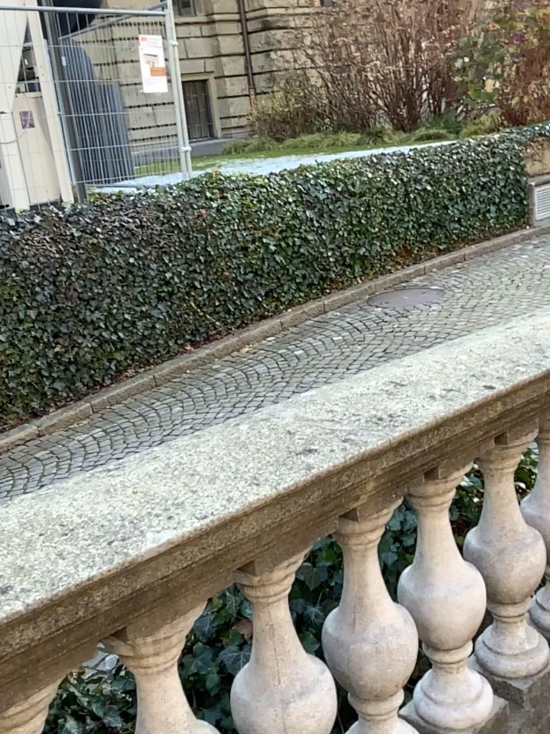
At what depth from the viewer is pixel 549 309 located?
8.00 ft

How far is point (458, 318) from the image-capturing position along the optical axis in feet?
7.97

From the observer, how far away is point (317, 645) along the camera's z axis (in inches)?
91.4

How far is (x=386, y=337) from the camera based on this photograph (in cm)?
230

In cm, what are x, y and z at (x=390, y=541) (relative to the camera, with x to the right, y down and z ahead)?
(31, 47, 260)

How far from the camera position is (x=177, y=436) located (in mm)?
1699

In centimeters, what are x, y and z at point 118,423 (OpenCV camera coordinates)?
(-30, 11, 184)

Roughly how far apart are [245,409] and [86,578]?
2.05ft

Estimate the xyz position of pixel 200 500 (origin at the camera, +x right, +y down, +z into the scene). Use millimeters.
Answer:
(-110, 198, 1428)

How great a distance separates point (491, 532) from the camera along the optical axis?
223cm

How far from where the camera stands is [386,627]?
75.5 inches

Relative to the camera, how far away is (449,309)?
8.40 ft

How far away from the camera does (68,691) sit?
8.35ft
